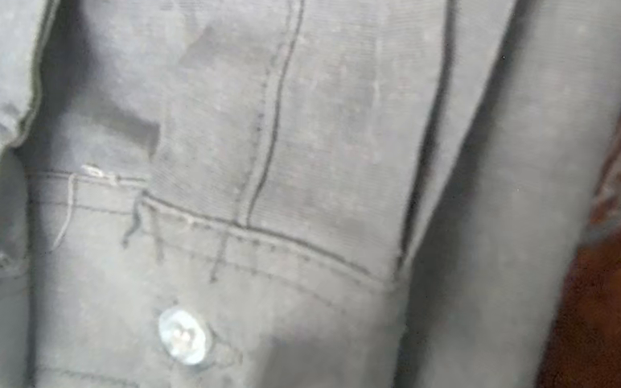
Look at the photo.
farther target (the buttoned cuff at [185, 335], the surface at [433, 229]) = the buttoned cuff at [185, 335]
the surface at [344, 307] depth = 93 mm
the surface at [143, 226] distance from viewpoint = 123 mm
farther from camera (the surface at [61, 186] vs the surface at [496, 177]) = the surface at [61, 186]
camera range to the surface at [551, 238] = 82 mm
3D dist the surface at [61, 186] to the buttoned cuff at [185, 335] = 49 mm
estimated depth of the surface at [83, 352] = 149 mm
